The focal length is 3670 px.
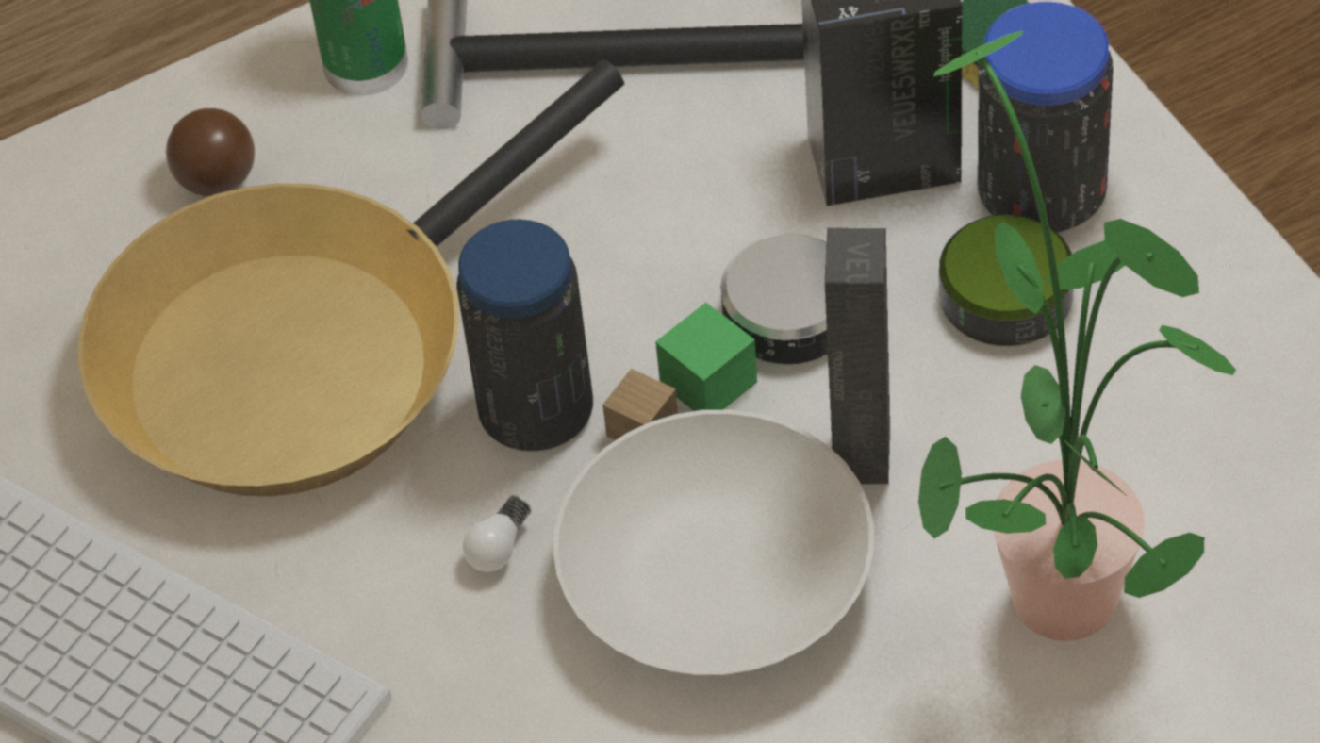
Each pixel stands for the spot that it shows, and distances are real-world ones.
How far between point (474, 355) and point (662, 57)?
1.072 ft

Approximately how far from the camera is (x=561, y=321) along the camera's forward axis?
2.19 m

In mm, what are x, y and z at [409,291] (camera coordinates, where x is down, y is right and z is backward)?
(-51, -160, -2351)

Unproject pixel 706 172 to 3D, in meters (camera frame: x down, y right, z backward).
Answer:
(-0.131, 0.031, -2.412)

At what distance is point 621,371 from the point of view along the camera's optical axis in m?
2.32

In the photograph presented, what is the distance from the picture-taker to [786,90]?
2.45 meters

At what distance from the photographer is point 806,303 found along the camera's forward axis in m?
2.30

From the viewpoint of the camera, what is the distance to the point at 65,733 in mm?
2163

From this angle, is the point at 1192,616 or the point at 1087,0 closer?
the point at 1192,616

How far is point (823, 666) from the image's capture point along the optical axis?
217.4 centimetres

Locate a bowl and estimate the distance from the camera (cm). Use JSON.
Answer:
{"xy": [714, 542], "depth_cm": 222.8}

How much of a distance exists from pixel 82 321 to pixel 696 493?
405 mm

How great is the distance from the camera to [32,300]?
7.816ft

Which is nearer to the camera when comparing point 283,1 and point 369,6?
point 369,6

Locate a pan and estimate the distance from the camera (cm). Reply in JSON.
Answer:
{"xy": [290, 321], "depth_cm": 235.3}

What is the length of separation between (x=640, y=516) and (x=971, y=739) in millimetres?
252

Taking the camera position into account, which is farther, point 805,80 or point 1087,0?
point 1087,0

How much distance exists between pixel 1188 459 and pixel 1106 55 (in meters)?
0.26

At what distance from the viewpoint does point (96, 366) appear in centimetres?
230.3
